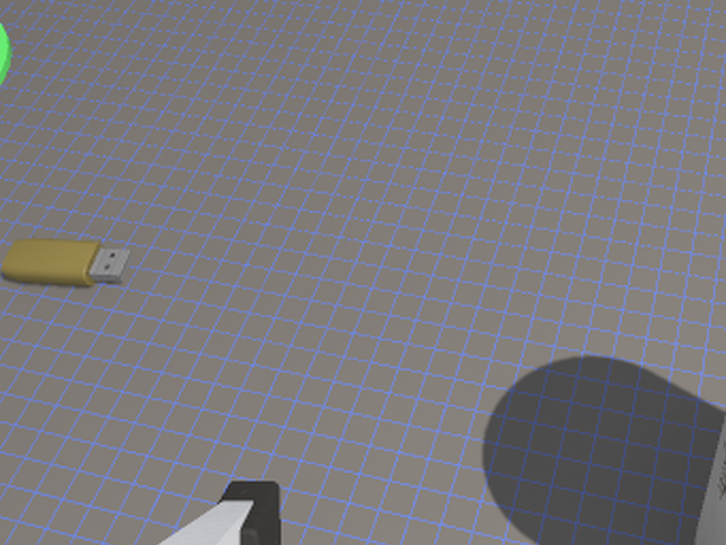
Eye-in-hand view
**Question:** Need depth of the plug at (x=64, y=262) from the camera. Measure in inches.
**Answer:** 15.1in

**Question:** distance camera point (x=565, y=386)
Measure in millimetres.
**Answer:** 329mm

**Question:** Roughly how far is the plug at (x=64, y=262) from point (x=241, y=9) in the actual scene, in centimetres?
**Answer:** 16.3cm

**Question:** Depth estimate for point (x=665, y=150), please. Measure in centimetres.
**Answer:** 38.5cm

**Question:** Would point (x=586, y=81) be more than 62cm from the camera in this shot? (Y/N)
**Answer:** N

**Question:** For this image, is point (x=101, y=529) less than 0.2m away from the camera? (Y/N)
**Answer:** N

